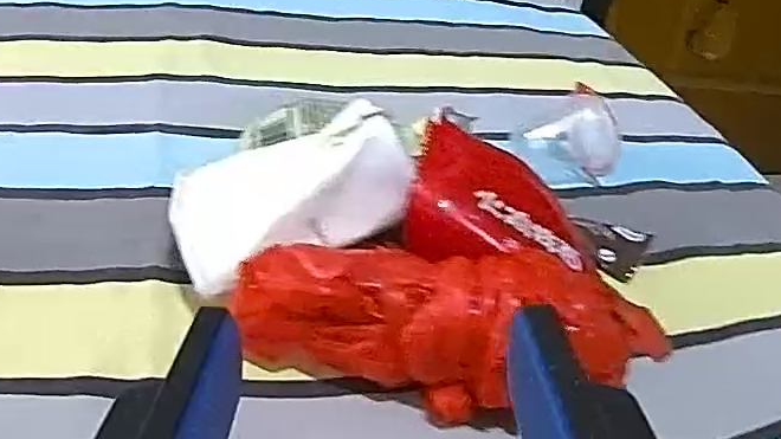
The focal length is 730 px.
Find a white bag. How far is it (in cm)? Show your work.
Position in the image: (337, 184)
Opposite edges: (178, 246), (405, 150)
Size in pixels = √((405 − 178)² + (246 − 150)²) = 246 px
Physical size ≈ 8.2 cm
Distance from the camera = focal length × physical size / size in pixels = 730 × 8.2 / 246 = 24.3 cm
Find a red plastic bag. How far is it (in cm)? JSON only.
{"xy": [391, 317], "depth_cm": 20.7}
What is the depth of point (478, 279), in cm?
20.7
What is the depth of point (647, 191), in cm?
35.4
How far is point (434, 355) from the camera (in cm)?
20.2
